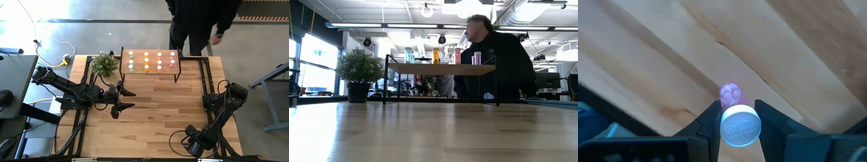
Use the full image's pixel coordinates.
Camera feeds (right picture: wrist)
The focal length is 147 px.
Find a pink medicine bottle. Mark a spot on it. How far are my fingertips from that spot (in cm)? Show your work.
Where the fingertips would meet: pixel (739, 105), depth ≈ 10.9 cm
Pink medicine bottle: pixel (730, 93), depth ≈ 13.6 cm
Forward = object depth - fingertip depth = 13.6 - 10.9 = 2.7 cm
Right of the fingertips ≈ -0.6 cm
Down from the fingertips ≈ -0.7 cm
Distance = √(forward² + right² + down²) = √(2.7² + (-0.6)² + (-0.7)²) = 2.9 cm
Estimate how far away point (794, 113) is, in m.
0.165
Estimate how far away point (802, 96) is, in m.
0.157
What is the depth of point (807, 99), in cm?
15.8
